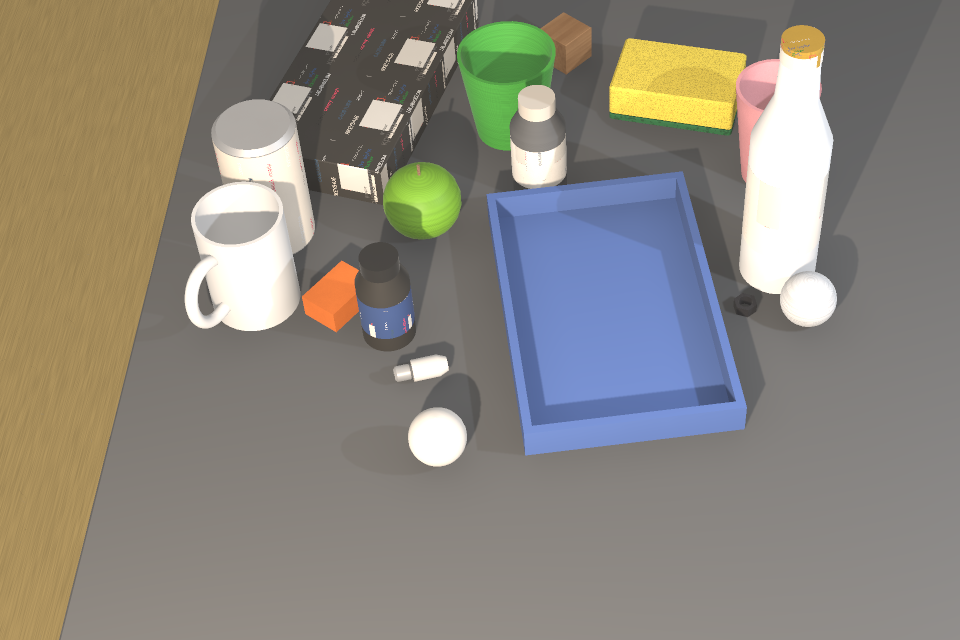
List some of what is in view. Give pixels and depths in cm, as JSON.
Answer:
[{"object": "nut", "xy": [745, 300], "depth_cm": 129.4}, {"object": "ball", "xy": [437, 436], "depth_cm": 118.0}]

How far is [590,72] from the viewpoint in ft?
4.881

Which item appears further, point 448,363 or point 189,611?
point 448,363

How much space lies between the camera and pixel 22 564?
2268mm

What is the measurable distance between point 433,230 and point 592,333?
15.8 centimetres

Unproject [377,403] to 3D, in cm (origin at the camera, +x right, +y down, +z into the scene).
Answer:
(-7.7, 6.3, 125.2)

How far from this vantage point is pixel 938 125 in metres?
1.417

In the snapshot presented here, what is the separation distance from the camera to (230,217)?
130.2 cm

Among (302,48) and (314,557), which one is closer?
(314,557)

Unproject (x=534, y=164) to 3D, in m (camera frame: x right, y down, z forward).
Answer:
(0.044, -0.127, 1.351)

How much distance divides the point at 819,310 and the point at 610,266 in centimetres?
17.4

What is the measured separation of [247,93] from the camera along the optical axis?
4.907 ft

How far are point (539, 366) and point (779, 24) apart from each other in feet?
1.504

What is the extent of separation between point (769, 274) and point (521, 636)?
0.361 metres

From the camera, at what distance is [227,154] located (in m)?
1.271

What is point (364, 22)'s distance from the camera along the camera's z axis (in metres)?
1.491

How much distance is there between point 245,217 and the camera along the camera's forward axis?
130.7cm

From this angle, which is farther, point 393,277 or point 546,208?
point 546,208
